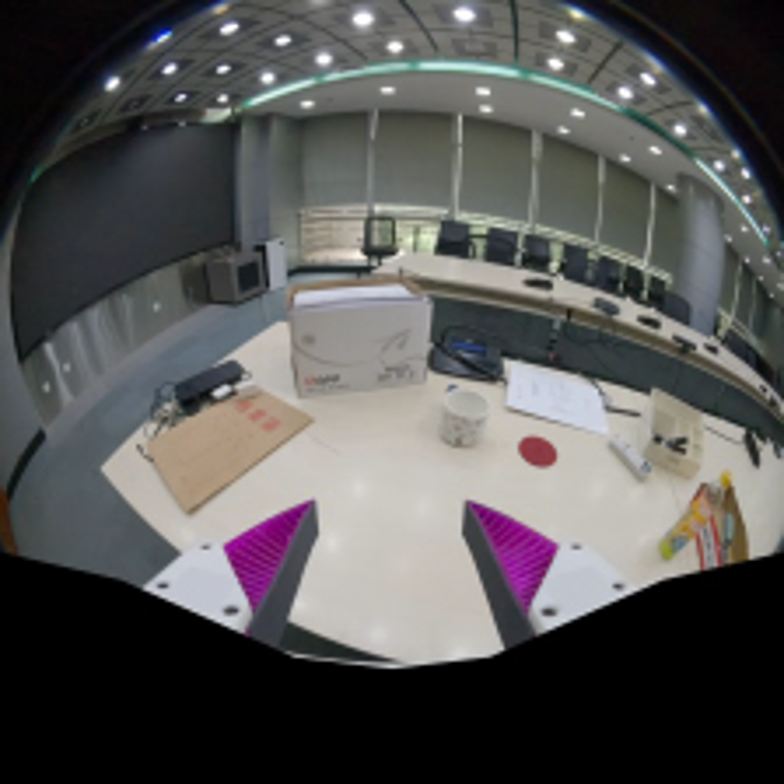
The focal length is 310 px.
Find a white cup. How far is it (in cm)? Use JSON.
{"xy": [463, 418], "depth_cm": 55.4}
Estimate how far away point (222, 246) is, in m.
3.416
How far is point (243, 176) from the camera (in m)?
3.105
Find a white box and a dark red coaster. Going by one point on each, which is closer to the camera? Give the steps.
White box: at (348, 337), depth ≈ 65.0 cm
Dark red coaster: at (540, 453), depth ≈ 58.0 cm
Depths: 58.0 < 65.0
Closer: dark red coaster
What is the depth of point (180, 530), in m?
0.387
